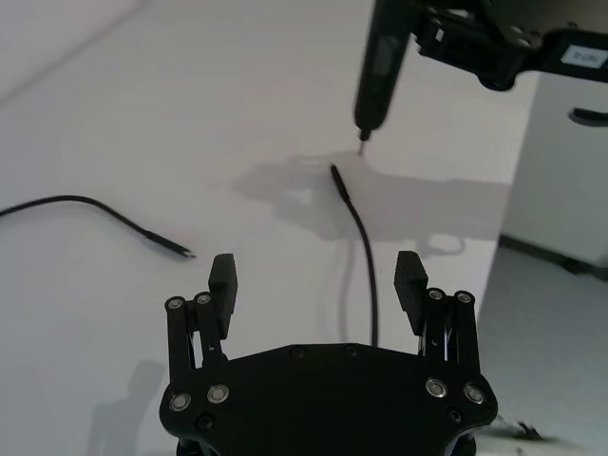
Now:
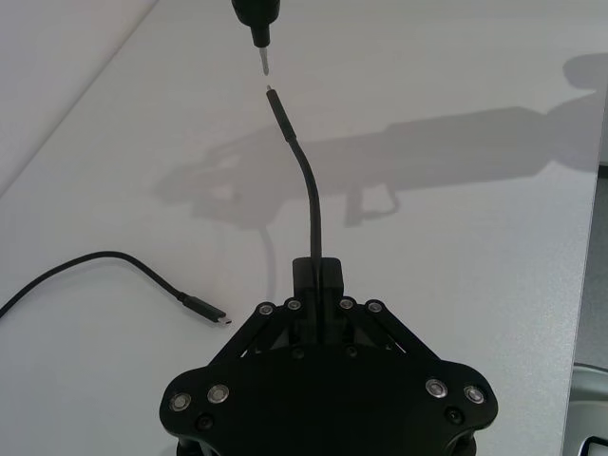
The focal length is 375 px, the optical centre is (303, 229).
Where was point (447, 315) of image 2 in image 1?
[379, 310]
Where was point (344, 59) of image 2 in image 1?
[324, 90]
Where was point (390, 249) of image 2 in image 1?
[341, 250]
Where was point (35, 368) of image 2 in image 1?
out of view
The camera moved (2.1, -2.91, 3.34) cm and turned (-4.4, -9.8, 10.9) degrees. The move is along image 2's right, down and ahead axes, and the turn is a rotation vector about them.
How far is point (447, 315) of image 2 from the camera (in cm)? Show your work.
Same point in image 1: (379, 310)
Lens distortion: small
Without the rotation = (379, 310) rotated by (4.4, 9.8, -10.9) degrees = (459, 261)
Disparity in y = 261 - 315 = -54 px
Pixels from centre = 261 - 229 = 32 px
Depth = (focal length * move down - pixels from centre * move ahead) / disparity = (375 * (-2.91) - 32 * 3.34) / (-54) = (-1091.25 - 106.88) / (-54) = -1198.13 / (-54) = 22.2 cm
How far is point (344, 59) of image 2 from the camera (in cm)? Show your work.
Same point in image 1: (324, 90)
Lens distortion: small
Without the rotation = (324, 90) rotated by (4.4, 9.8, -10.9) degrees = (360, 45)
Disparity in x = 360 - 344 = 16 px
Pixels from centre = 360 - 303 = 57 px
Depth = (focal length * move right - pixels from centre * move ahead) / disparity = (375 * 2.1 - 57 * 3.34) / 16 = (787.5 - 190.38) / 16 = 597.12 / 16 = 37.3 cm
